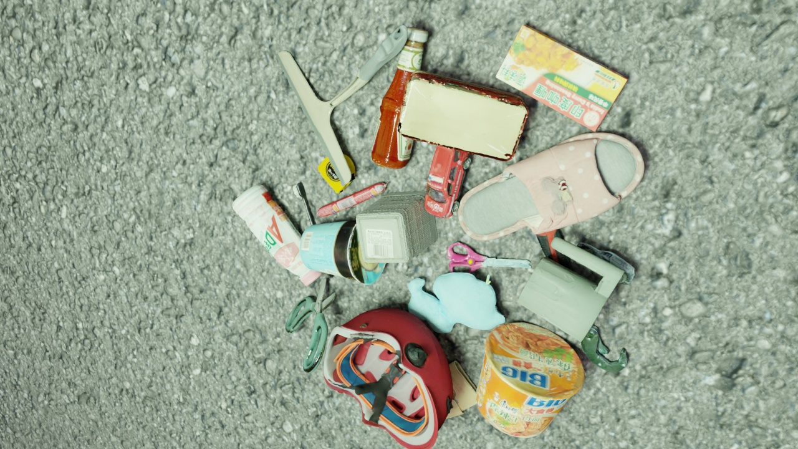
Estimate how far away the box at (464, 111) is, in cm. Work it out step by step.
Edges: (403, 100), (523, 129)
Physical span: about 17.0 cm
Span in pixels = sqrt((523 - 403)^2 + (129 - 100)^2) = 123 px
Focal length: about 570 px
Distance = focal length * physical span / span in pixels = 570 * 17.0 / 123 = 78.8 cm
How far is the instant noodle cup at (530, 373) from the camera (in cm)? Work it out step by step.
Edges: (525, 322), (525, 437)
Physical span: about 17.5 cm
Span in pixels = 437 - 322 = 115 px
Distance = focal length * physical span / span in pixels = 570 * 17.5 / 115 = 86.7 cm
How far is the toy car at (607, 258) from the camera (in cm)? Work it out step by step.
Edges: (582, 242), (629, 283)
Physical span: about 9.0 cm
Span in pixels = sqrt((629 - 582)^2 + (283 - 242)^2) = 62 px
Distance = focal length * physical span / span in pixels = 570 * 9.0 / 62 = 82.7 cm
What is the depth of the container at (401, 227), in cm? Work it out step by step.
Edges: (356, 227), (436, 227)
Physical span: about 12.5 cm
Span in pixels = 436 - 356 = 80 px
Distance = focal length * physical span / span in pixels = 570 * 12.5 / 80 = 89.1 cm
